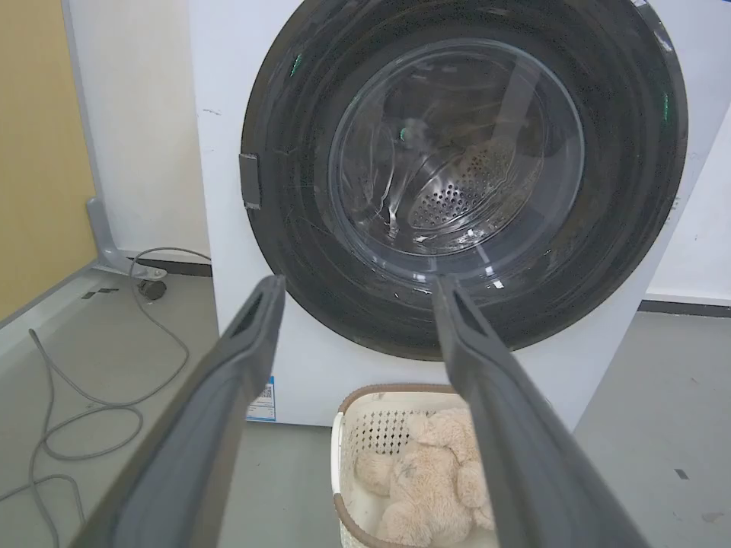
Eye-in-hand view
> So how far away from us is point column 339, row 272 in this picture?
50.7 cm.
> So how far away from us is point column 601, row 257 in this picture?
46.8 cm.
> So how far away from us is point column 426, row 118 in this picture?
45.6 cm.
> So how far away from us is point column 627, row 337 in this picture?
103.7 cm.
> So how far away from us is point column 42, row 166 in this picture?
82.8 cm.
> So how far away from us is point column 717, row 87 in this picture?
39.0 cm.
